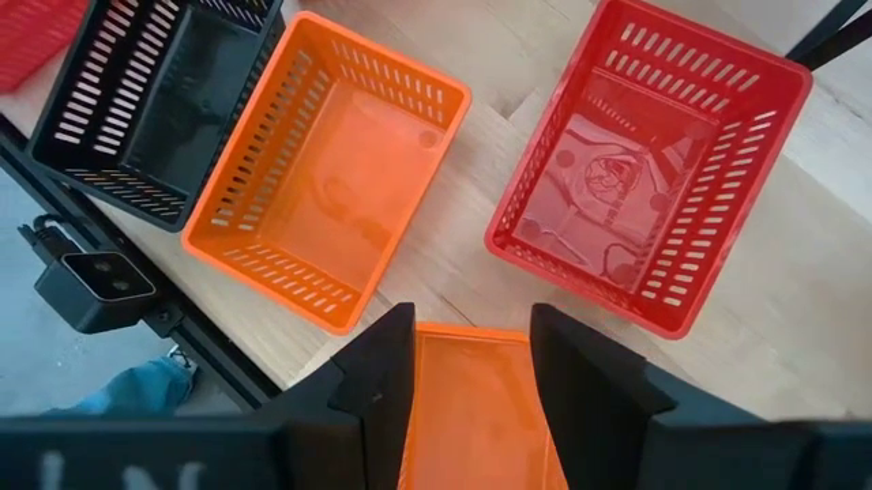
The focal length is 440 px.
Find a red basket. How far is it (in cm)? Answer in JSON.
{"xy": [668, 121], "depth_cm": 27.8}
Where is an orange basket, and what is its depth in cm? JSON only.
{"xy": [346, 129], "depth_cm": 29.8}
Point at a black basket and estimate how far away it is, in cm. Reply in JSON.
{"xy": [168, 56], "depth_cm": 31.1}
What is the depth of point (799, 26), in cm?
27.4
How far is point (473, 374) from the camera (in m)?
0.29
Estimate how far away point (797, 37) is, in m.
0.27
